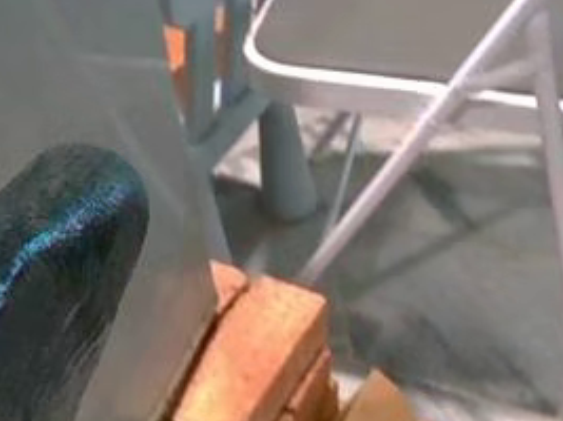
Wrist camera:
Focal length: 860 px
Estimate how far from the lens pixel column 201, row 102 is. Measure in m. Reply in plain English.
From where the picture was taken, pixel column 201, row 102 is about 0.942m away.
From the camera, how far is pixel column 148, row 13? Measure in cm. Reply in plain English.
The distance from the camera to pixel column 148, row 13 is 65.5cm.
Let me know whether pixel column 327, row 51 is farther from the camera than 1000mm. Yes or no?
no
